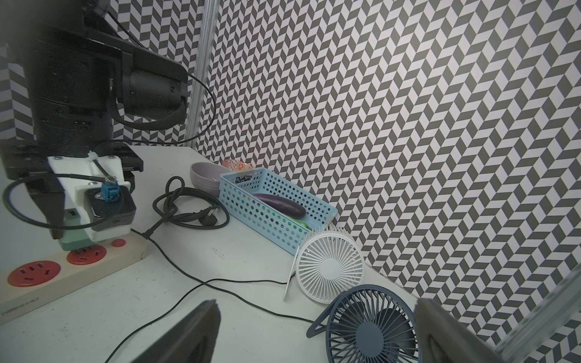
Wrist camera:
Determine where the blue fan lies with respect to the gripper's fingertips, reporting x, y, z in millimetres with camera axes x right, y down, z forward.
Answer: (84, 117, 170)
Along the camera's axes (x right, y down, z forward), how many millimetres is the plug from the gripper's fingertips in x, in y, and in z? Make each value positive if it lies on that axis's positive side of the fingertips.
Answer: (-306, 16, 170)
